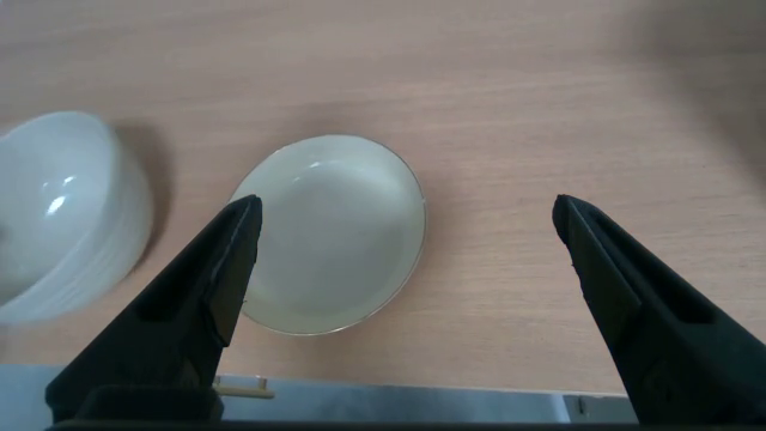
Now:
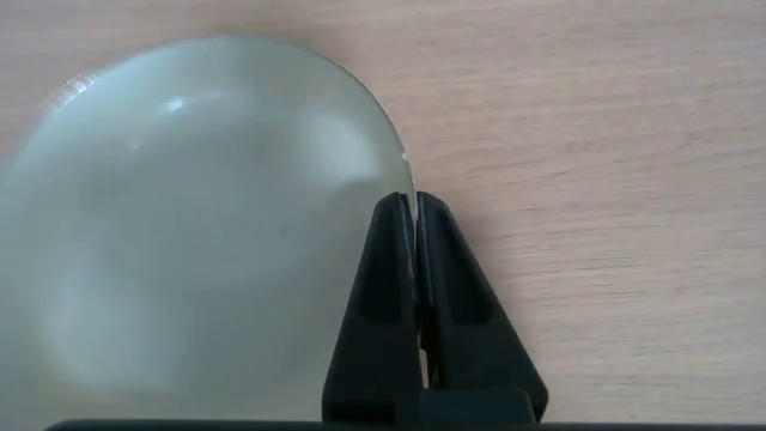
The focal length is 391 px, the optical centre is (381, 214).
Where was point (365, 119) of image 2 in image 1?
[410, 182]
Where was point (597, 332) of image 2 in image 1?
[525, 293]
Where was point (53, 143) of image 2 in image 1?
[251, 189]
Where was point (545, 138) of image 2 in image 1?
[507, 195]
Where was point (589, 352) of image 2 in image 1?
[519, 303]
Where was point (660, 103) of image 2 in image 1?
[573, 178]
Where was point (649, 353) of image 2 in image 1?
[551, 305]
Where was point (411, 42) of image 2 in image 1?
[438, 142]
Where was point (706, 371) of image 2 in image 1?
[580, 315]
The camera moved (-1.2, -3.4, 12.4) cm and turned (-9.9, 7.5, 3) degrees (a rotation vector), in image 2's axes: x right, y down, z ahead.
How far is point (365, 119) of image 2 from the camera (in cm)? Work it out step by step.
Match in image 1: (410, 182)
Lens distortion: small
Without the rotation = (410, 182) rotated by (9.9, -7.5, -3) degrees = (355, 112)
Parallax in x = 355 − 365 = -10 px
Pixels from centre = 355 − 381 = -26 px
Depth = (focal length × move right − pixels from centre × move ahead) ÷ parallax = (391 × (-1.2) − (-26) × 12.4) ÷ (-10) = (-469.2 − (-322.4)) ÷ (-10) = -146.8 ÷ (-10) = 14.7 cm
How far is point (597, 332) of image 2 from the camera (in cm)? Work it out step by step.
Match in image 1: (525, 293)
Lens distortion: small
Without the rotation = (525, 293) rotated by (9.9, -7.5, -3) degrees = (469, 217)
Parallax in x = 469 − 597 = -128 px
Pixels from centre = 469 − 381 = 88 px
Depth = (focal length × move right − pixels from centre × move ahead) ÷ parallax = (391 × (-1.2) − 88 × 12.4) ÷ (-128) = (-469.2 − 1091.2) ÷ (-128) = -1560.4 ÷ (-128) = 12.2 cm
